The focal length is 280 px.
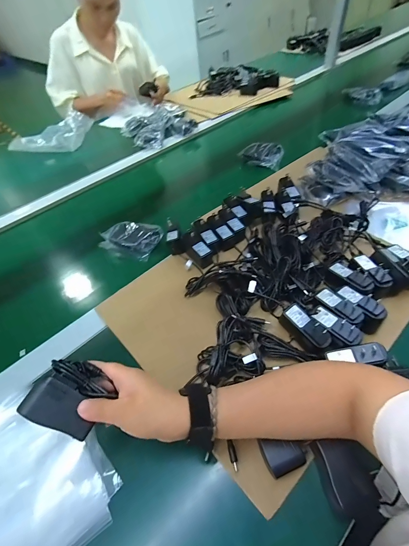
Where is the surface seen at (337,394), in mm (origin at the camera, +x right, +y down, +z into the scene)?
(143, 130, 297)

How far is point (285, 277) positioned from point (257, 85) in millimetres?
1087

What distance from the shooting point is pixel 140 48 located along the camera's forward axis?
122.3cm

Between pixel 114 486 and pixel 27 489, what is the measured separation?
0.105 m

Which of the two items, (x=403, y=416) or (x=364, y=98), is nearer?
(x=403, y=416)

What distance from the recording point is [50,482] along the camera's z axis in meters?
0.334

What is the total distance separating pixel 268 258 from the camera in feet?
1.633

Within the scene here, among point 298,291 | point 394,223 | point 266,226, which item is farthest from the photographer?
point 394,223

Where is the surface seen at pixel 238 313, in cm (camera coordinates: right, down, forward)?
(5.5, 6.5, 44.7)

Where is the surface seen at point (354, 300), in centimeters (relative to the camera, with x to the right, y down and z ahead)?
(22.5, 4.1, 41.6)

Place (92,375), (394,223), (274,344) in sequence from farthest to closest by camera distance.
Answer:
(394,223) → (274,344) → (92,375)

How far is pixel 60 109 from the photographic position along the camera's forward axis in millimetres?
1166

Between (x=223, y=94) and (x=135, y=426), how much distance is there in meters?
1.287

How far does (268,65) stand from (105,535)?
214.1 cm

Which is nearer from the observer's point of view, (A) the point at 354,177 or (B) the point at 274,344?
(B) the point at 274,344

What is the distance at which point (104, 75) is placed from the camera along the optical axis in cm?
115.1

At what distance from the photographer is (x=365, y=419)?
28.0 centimetres

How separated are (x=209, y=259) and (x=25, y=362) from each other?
327mm

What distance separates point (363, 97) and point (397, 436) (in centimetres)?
118.6

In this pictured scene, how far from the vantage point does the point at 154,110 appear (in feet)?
3.560

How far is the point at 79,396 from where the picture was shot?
0.290 m

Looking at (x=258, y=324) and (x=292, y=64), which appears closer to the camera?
(x=258, y=324)

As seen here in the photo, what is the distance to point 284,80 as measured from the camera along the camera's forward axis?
1.218 m
